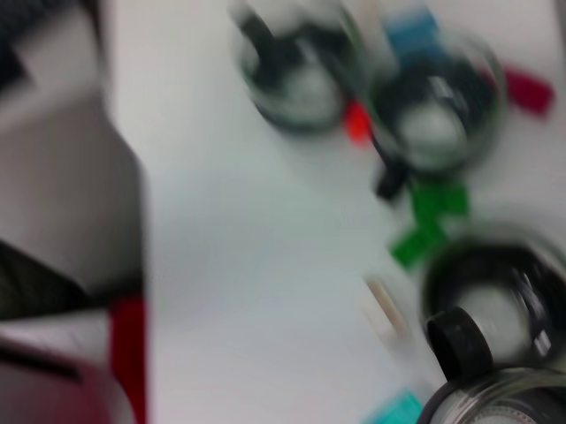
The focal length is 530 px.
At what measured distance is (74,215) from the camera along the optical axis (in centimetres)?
80.8

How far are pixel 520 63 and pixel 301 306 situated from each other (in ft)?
0.658

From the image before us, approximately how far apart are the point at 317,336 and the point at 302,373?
2.1cm

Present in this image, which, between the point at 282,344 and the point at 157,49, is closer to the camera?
the point at 282,344

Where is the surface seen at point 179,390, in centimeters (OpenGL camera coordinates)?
(-6.3, -10.2, -31.0)

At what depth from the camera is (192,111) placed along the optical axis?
1.196ft

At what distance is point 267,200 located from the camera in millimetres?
336

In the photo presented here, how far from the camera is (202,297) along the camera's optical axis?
325mm

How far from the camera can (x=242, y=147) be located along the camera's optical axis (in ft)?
1.149

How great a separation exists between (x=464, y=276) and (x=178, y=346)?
170 millimetres

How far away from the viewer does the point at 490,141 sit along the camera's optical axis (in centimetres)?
31.7

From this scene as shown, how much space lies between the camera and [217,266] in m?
0.329

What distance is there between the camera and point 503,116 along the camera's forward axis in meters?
0.317

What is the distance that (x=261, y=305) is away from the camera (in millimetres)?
317

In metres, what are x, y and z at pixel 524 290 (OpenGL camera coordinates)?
(0.126, -0.040, -0.289)

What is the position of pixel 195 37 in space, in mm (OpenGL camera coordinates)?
(-65, 125, -381)

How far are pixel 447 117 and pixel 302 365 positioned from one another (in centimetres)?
16.9

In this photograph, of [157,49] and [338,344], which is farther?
[157,49]

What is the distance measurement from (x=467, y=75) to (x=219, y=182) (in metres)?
0.164
